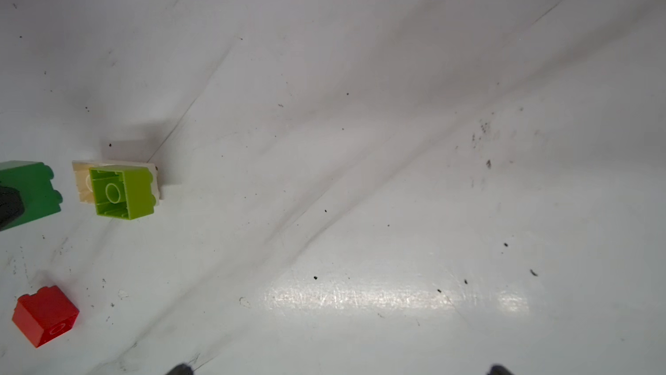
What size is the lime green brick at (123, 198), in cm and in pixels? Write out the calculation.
Real size ≈ 3.6 cm
Endpoints: (120, 165), (126, 219)
Size in pixels = √((126 − 120)² + (219 − 165)²) = 54 px
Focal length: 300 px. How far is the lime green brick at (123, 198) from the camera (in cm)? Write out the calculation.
Depth = focal length × real size / size in pixels = 300 × 3.6 / 54 = 20.0 cm
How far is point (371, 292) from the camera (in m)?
0.21
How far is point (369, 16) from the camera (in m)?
0.17
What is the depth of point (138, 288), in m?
0.28
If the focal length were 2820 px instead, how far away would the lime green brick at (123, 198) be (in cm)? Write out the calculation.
Depth = focal length × real size / size in pixels = 2820 × 3.6 / 54 = 188.0 cm
